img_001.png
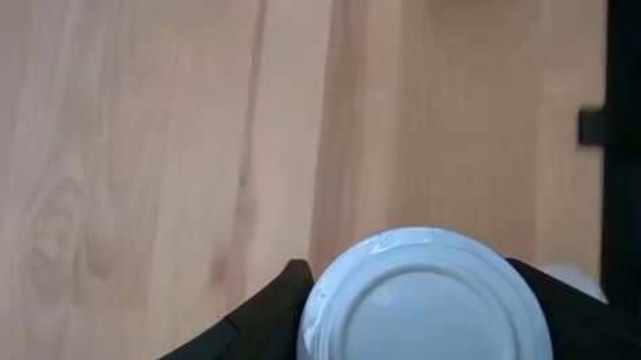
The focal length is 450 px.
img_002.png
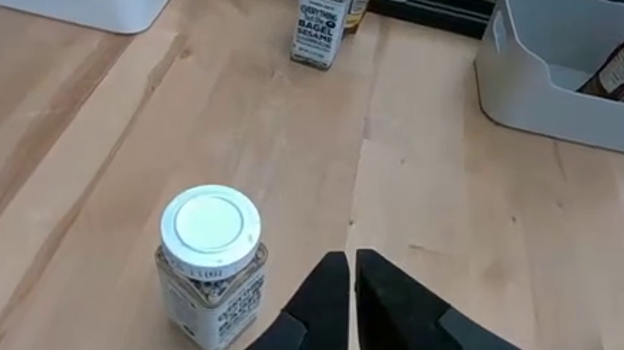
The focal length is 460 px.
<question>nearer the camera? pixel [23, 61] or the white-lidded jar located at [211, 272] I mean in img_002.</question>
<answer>the white-lidded jar located at [211, 272]</answer>
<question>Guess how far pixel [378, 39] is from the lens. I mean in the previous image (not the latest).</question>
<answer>28.9 cm</answer>
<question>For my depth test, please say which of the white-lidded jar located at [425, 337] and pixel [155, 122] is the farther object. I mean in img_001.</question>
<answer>pixel [155, 122]</answer>
